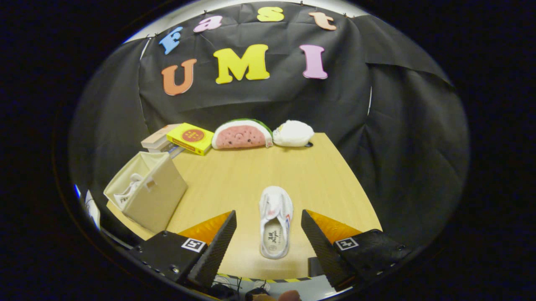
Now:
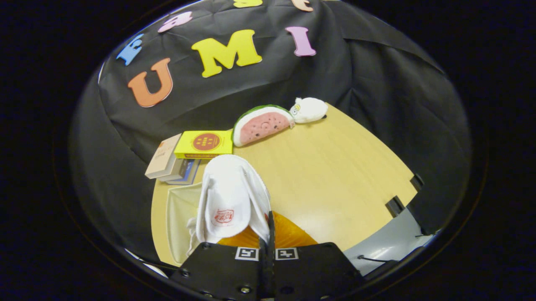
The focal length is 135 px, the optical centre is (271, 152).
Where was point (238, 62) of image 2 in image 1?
[247, 76]
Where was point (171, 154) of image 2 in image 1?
[164, 135]
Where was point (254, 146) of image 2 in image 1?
[226, 152]
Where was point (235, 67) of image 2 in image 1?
[244, 80]
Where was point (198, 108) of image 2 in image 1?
[205, 109]
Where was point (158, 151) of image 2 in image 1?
[160, 130]
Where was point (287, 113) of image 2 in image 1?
[266, 131]
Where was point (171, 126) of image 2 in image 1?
[182, 116]
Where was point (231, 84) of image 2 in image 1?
[237, 95]
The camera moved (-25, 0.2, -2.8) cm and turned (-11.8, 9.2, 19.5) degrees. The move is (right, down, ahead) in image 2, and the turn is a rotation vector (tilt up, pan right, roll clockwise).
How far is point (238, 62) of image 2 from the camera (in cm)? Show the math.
In image 1: (247, 76)
Lens distortion: too large to triangulate
Depth ≈ 56.8 cm
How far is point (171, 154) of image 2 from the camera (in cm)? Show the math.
In image 1: (164, 135)
Lens distortion: too large to triangulate
Depth ≈ 47.8 cm
